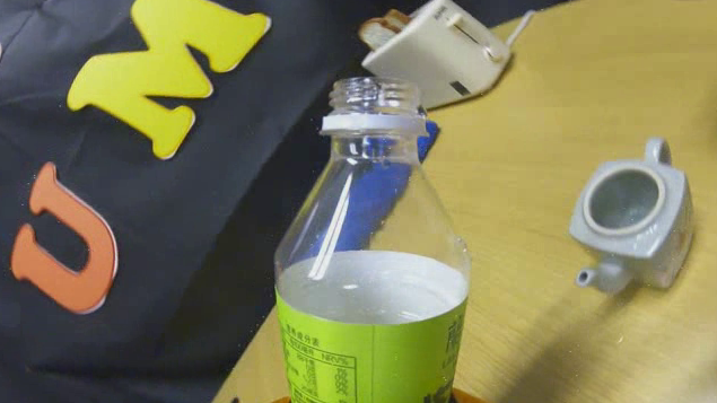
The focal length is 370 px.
From the lens, pixel (309, 218) is about 3.9 inches away.
The camera is separated from pixel (176, 330) by 23.3 inches.
The camera is separated from pixel (233, 157) by 22.0 inches.
The distance from the camera to pixel (203, 394) comes out to 24.9 inches.
The distance from the camera to pixel (160, 49) comes out to 19.6 inches.
